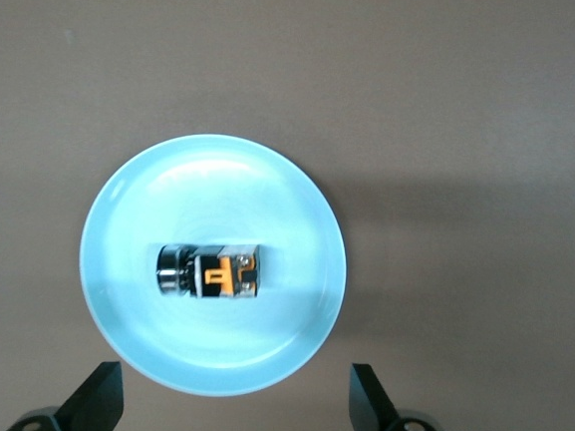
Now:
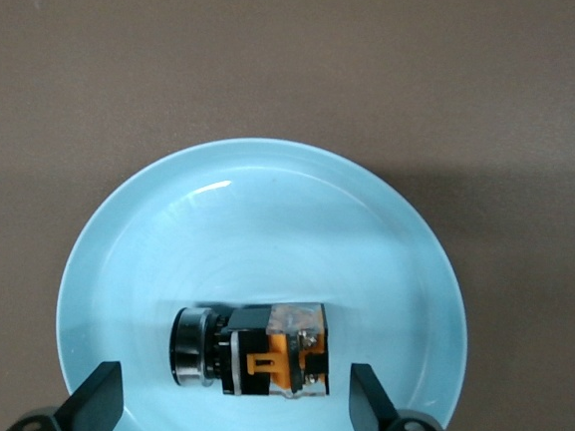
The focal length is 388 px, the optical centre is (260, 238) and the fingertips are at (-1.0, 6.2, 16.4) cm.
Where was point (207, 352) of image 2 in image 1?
[181, 272]
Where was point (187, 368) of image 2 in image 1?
[168, 283]
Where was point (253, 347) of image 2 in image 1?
[209, 266]
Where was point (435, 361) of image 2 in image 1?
[330, 281]
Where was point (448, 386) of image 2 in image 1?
[337, 294]
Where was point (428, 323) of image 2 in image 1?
[325, 258]
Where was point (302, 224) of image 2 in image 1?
[247, 193]
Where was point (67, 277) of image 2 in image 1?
[87, 226]
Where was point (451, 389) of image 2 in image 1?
[339, 296]
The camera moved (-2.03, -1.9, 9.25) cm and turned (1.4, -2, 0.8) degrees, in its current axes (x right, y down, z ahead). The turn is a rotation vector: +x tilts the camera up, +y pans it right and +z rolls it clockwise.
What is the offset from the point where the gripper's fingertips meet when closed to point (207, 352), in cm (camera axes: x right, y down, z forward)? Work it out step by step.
Same point in image 1: (181, 272)
Lens distortion: small
Corrected for the turn = (181, 272) rotated by (-1.4, 2, -0.8) degrees = (195, 282)
Disparity in y = 282 - 352 = -70 px
Pixels from centre = 282 - 238 = 44 px
Depth = (focal length × move down - pixels from centre × move ahead) / disparity = (388 × (-1.9) - 44 × 9.25) / (-70) = (-737.2 - 407) / (-70) = -1144.2 / (-70) = 16.3 cm
Right of the camera = (x - centre x) × depth / focal length = (207 - 260) × 16.3 / 388 = -2.2 cm
Down from the camera = (y - centre y) × depth / focal length = (352 - 238) × 16.3 / 388 = 4.8 cm
Offset = (right, down, depth) - fingertips = (-2.2, 4.8, 16.3) - (-1.0, 6.2, 16.4) = (-1.2, -1.4, -0.1) cm
Between the fingers? maybe
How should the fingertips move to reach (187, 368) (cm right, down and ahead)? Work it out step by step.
Same point in image 1: (168, 283)
Lens distortion: small
Corrected for the turn = (168, 283) rotated by (-1.4, 2, -0.8) degrees = (183, 293)
Disparity in y = 293 - 368 = -75 px
Pixels from centre = 293 - 238 = 55 px
Depth = (focal length × move down - pixels from centre × move ahead) / disparity = (388 × (-1.9) - 55 × 9.25) / (-75) = (-737.2 - 508.75) / (-75) = -1245.95 / (-75) = 16.6 cm
Right of the camera = (x - centre x) × depth / focal length = (187 - 260) × 16.6 / 388 = -3.1 cm
Down from the camera = (y - centre y) × depth / focal length = (368 - 238) × 16.6 / 388 = 5.6 cm
Offset = (right, down, depth) - fingertips = (-3.1, 5.6, 16.6) - (-1.0, 6.2, 16.4) = (-2.1, -0.6, 0.2) cm
Between the fingers? maybe
